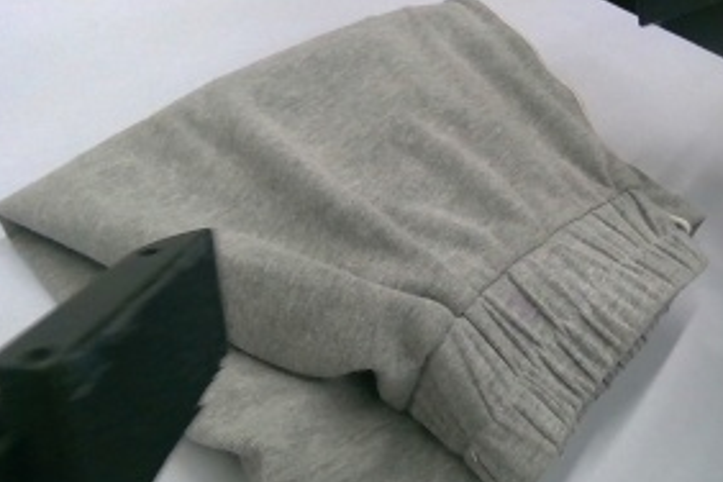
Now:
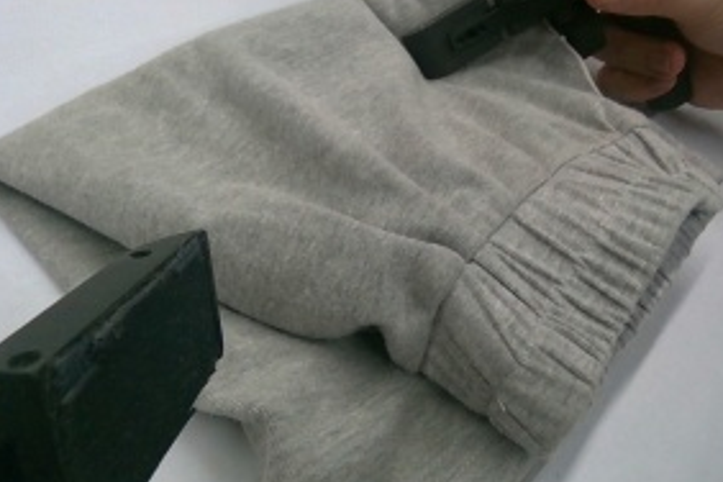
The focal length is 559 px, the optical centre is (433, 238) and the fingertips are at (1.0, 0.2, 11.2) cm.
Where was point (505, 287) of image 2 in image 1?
[489, 344]
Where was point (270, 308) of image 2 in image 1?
[274, 350]
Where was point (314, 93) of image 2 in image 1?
[318, 140]
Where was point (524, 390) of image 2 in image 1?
[495, 445]
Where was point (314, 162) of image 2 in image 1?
[315, 216]
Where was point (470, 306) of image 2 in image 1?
[454, 360]
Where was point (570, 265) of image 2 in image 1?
[552, 330]
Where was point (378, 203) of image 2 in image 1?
[376, 260]
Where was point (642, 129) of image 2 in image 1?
[635, 190]
